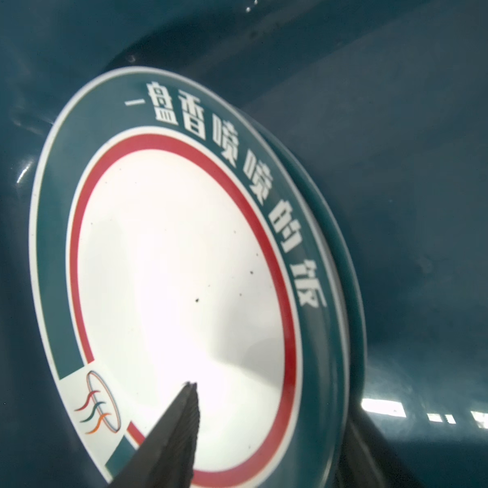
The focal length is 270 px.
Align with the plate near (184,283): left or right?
left
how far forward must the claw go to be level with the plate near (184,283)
approximately 1.4 in
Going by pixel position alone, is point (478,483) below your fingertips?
yes
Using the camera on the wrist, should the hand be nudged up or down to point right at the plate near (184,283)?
up
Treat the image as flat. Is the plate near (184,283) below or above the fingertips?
above
